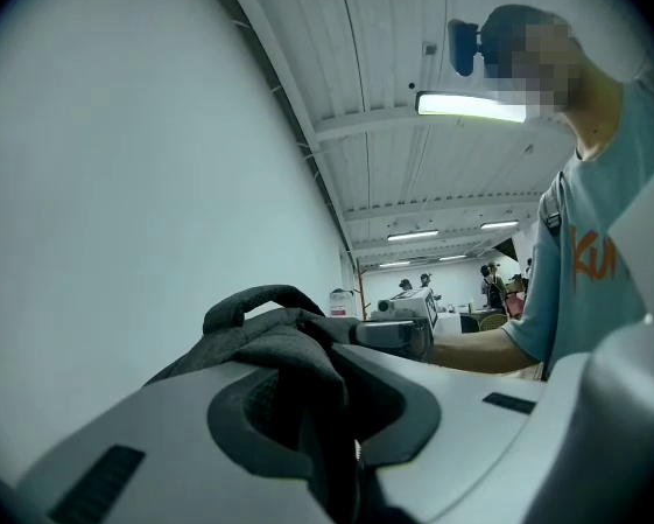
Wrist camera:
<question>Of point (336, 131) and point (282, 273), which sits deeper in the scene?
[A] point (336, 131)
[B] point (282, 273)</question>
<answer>A</answer>
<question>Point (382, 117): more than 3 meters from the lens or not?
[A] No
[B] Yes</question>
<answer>A</answer>
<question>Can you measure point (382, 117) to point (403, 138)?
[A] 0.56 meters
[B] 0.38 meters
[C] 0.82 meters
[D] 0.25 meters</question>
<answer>A</answer>
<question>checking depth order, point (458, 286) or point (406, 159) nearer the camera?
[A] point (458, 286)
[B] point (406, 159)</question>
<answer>B</answer>
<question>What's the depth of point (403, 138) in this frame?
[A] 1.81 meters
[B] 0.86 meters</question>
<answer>A</answer>
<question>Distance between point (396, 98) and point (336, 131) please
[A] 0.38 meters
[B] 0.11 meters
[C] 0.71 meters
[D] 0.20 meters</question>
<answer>C</answer>
